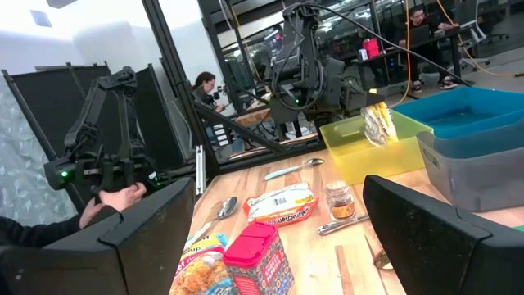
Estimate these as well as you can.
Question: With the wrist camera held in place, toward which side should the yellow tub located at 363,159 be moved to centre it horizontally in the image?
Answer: left

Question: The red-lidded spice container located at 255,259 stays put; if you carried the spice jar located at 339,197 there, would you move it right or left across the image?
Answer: left

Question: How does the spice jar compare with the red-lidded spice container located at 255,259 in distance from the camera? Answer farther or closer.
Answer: farther

